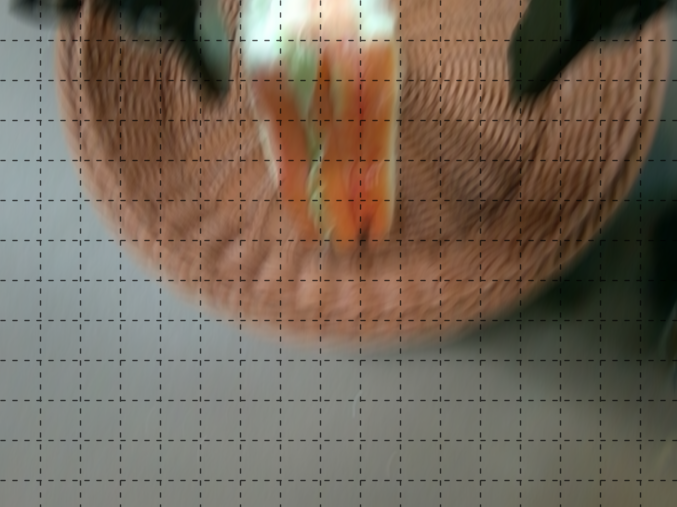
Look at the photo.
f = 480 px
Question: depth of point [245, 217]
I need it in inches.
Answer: 10.3 inches

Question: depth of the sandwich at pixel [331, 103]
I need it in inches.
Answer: 6.2 inches

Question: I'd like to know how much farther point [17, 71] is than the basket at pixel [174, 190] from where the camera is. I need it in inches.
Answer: 1.8 inches

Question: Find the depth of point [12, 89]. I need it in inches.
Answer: 11.5 inches

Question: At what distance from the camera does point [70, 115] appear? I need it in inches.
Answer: 8.9 inches

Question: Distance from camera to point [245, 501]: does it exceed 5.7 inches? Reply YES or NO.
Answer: YES

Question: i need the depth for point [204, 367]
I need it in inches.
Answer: 10.5 inches

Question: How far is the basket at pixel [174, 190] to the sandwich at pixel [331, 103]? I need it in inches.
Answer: 4.9 inches

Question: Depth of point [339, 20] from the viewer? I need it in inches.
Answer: 5.8 inches

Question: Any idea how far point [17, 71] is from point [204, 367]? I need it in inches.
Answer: 8.6 inches

